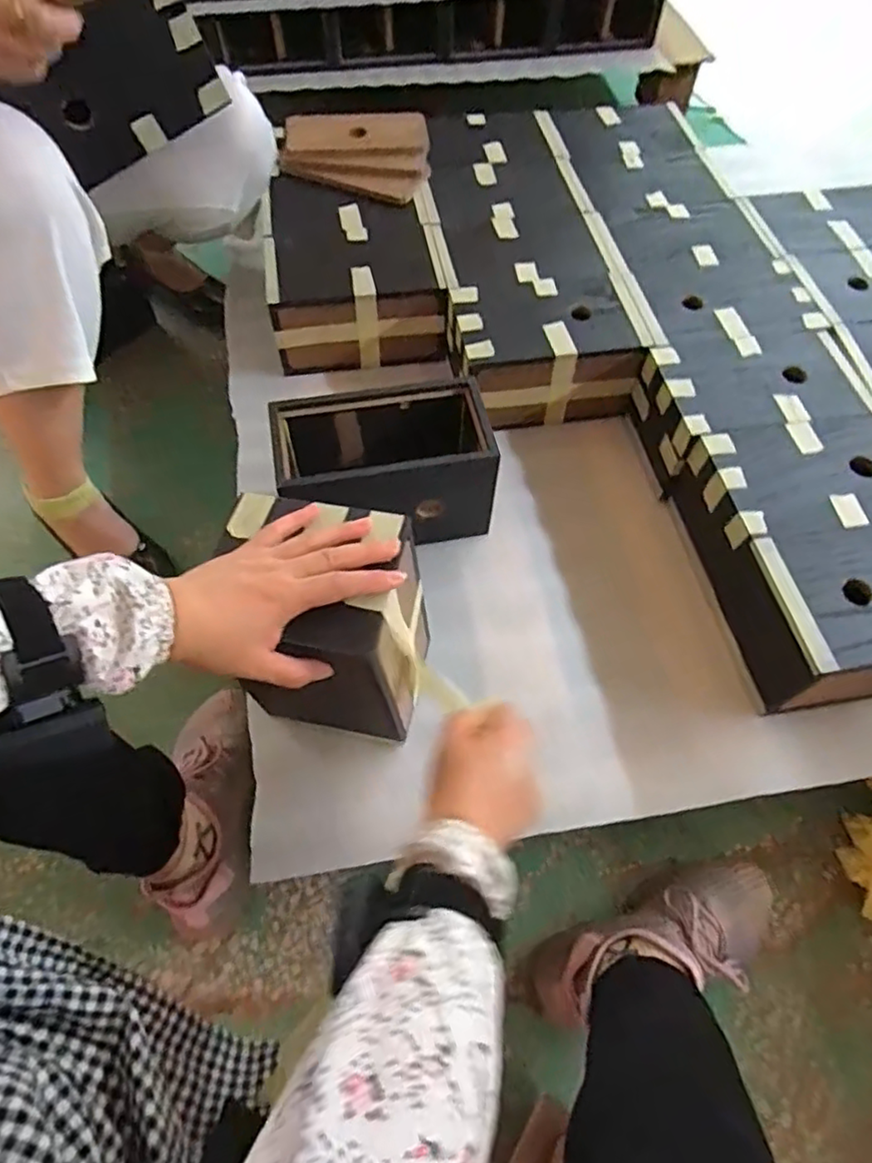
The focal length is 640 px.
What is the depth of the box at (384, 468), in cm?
68.0
